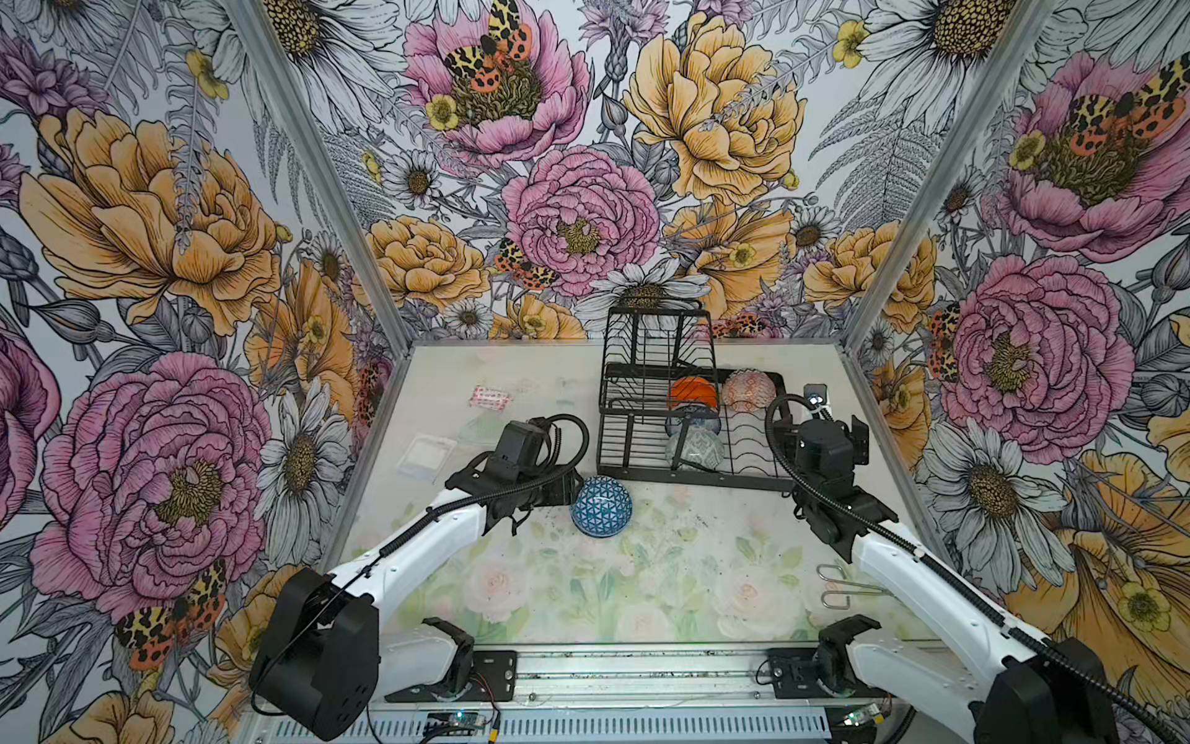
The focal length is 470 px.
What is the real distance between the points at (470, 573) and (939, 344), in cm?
102.6
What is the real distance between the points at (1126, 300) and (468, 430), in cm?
111.8
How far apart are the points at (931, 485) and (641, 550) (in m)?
0.629
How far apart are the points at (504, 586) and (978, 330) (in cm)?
97.6
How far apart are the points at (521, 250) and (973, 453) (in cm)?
99.4
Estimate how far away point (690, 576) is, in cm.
86.0
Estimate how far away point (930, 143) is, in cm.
89.5
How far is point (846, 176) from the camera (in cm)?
94.7
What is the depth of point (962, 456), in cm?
90.0
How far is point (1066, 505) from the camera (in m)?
0.699
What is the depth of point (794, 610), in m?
0.830
